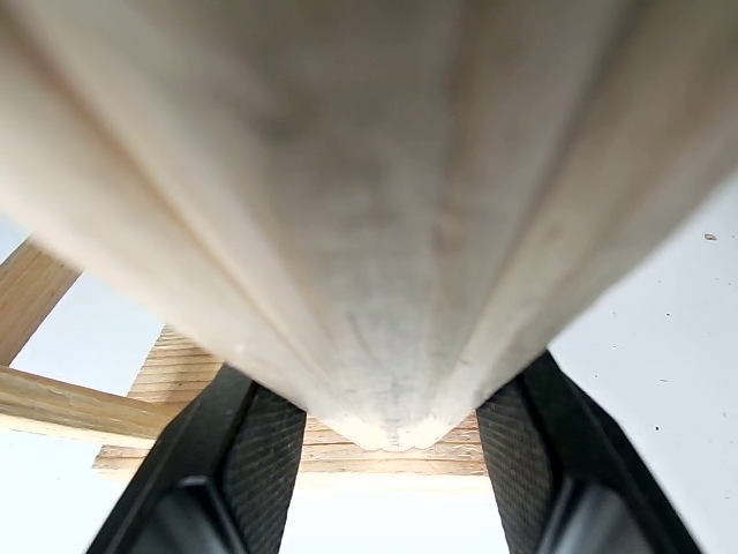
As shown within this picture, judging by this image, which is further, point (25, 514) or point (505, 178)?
point (25, 514)

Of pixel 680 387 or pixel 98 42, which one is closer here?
pixel 98 42

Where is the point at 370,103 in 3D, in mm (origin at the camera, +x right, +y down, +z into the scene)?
(-1, -18, 33)

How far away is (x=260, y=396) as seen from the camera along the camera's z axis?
2.55 inches

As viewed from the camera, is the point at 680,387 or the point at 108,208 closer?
the point at 108,208

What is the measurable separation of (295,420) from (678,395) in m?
0.229

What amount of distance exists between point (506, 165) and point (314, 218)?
2.2 cm

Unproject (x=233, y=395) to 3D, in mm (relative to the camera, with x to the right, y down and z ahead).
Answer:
(-26, 17, 63)

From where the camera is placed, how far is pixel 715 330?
220mm

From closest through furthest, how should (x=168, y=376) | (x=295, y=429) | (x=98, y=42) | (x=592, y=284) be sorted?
(x=98, y=42) < (x=592, y=284) < (x=295, y=429) < (x=168, y=376)

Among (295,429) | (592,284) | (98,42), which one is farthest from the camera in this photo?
(295,429)

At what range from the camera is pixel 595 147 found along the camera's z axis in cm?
3.6

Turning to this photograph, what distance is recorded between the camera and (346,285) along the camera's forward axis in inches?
1.87

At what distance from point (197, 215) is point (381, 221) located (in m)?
0.022

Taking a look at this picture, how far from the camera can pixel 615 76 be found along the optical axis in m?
0.032

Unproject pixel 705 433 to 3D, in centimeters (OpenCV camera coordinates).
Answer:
(17.8, 7.3, 18.8)

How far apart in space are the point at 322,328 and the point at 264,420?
0.083 ft

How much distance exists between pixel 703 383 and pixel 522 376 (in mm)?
217

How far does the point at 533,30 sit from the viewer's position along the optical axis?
29 millimetres

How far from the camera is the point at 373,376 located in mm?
64

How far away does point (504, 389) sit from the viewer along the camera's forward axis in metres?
0.069

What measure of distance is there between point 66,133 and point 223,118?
17 mm

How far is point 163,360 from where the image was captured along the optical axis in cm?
18.0
